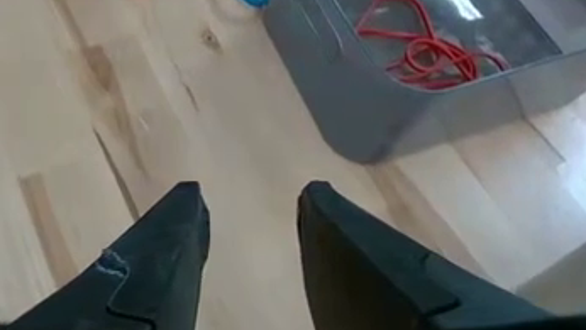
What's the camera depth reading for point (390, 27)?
The depth is 34.9 cm.
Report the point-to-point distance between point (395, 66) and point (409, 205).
About 8.6 cm.
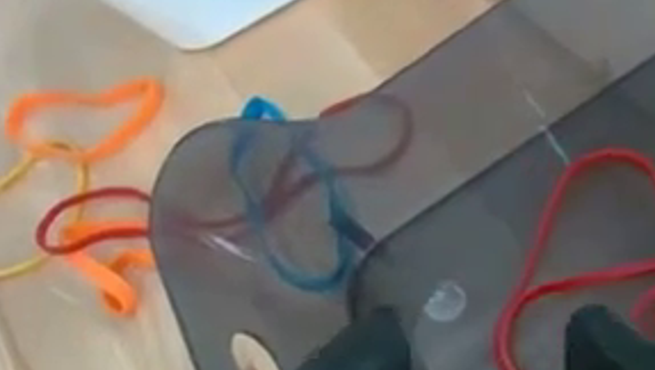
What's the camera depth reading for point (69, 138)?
The depth is 31.4 cm.
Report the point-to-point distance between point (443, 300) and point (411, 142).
About 5.4 cm.
